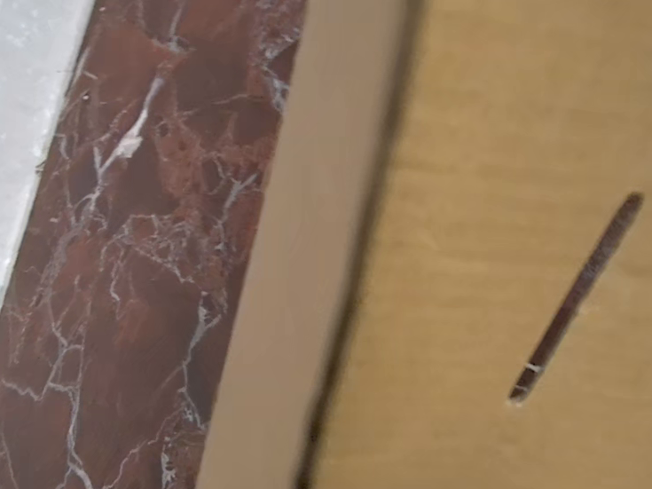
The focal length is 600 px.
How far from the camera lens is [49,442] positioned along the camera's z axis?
398 millimetres

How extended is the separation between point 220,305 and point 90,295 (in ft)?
0.40

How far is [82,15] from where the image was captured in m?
0.54

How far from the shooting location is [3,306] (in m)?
0.47

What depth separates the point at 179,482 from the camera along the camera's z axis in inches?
13.58

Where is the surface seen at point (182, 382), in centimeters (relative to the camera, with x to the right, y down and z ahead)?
(-9.3, 8.2, 36.6)

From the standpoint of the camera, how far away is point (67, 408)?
401mm

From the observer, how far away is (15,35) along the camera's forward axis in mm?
503

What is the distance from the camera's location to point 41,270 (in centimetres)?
45.6

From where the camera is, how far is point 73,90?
0.51 metres

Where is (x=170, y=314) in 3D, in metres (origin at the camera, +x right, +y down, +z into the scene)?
(-0.105, 0.044, 0.385)

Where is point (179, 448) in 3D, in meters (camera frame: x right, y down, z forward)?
(-0.091, 0.119, 0.352)

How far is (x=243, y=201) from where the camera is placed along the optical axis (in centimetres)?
38.7
